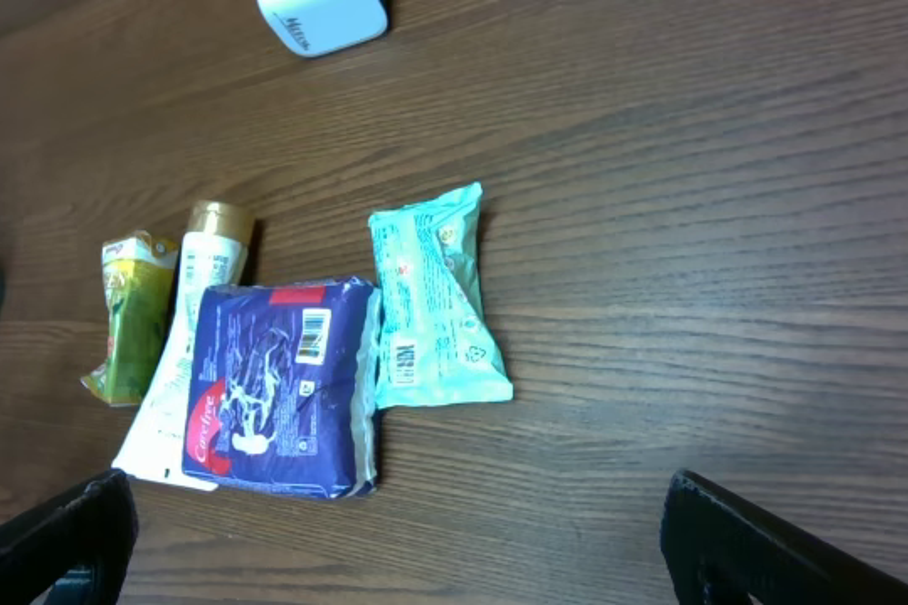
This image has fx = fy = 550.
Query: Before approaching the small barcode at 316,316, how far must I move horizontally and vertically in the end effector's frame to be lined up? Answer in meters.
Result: left 0.047 m, down 0.072 m
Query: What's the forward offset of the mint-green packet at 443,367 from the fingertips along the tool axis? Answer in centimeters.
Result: 20.1 cm
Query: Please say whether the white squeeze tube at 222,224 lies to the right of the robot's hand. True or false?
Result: false
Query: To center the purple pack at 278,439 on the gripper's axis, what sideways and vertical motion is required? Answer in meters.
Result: left 0.069 m, down 0.133 m
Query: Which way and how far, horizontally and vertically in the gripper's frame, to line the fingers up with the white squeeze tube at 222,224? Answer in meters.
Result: left 0.128 m, down 0.044 m
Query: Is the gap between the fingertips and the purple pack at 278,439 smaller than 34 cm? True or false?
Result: true
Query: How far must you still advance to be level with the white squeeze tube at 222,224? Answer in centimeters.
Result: 31.3 cm
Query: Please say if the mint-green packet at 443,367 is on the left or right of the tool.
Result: right
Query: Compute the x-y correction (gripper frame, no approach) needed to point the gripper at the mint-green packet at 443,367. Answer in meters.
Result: right 0.027 m, down 0.096 m
